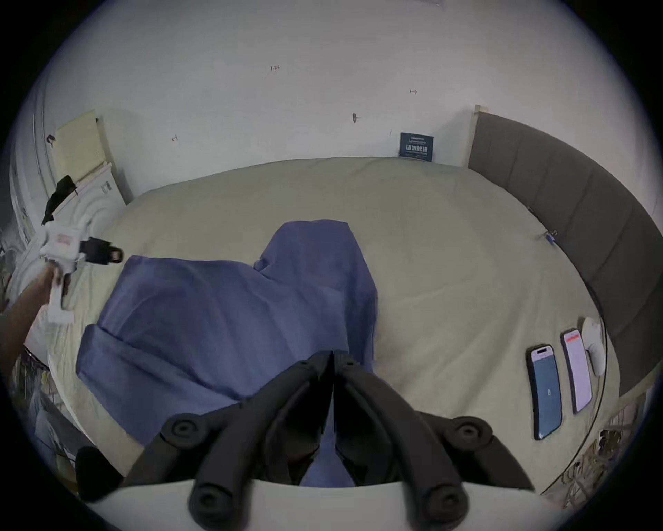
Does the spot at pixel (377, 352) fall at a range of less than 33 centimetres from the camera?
yes
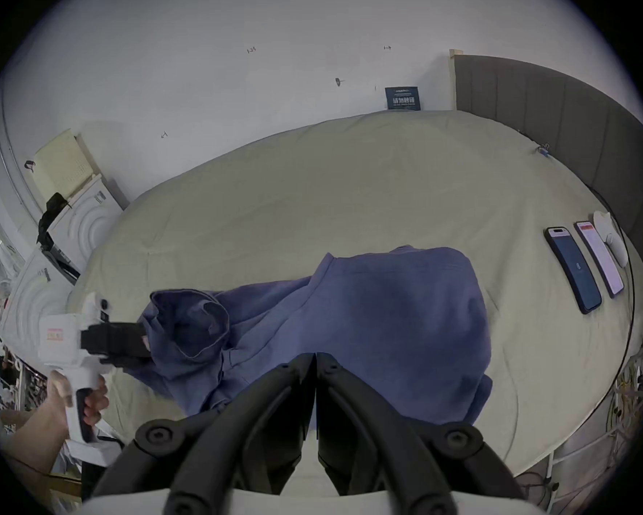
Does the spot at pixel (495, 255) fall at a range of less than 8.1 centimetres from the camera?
no
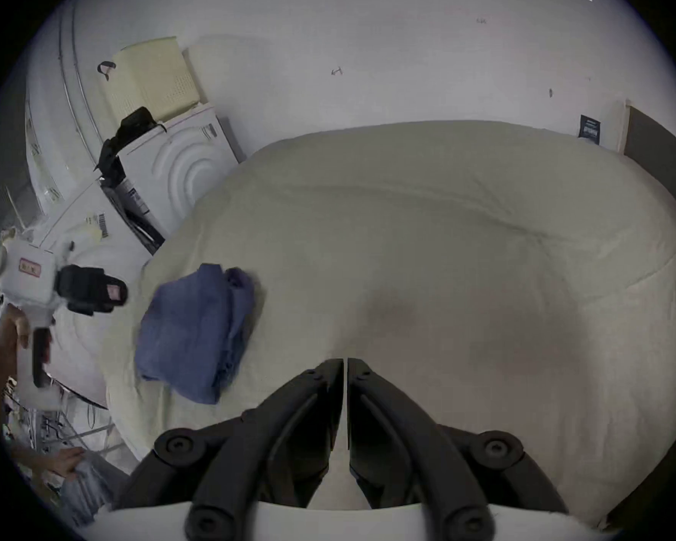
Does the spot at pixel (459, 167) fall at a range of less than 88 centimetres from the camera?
yes
